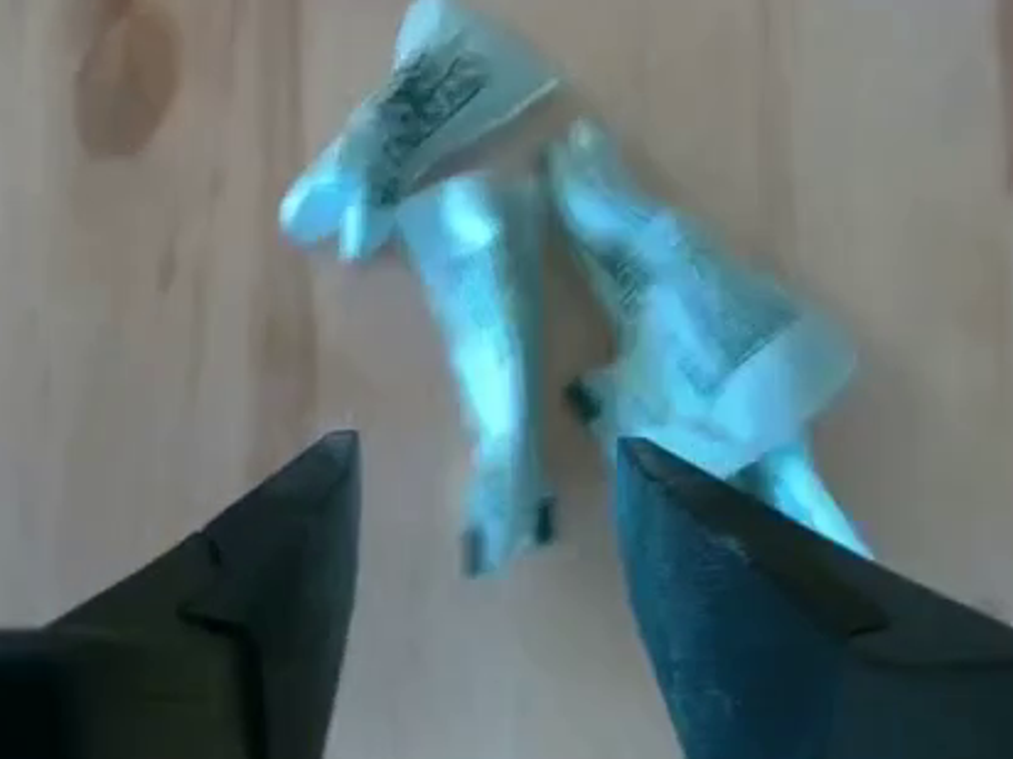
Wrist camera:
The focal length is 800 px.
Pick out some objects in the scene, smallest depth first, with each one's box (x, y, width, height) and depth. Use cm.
- crumpled plastic wrapper: [546, 120, 322, 435], 12.2 cm
- crumpled plastic wrapper: [396, 174, 160, 401], 12.7 cm

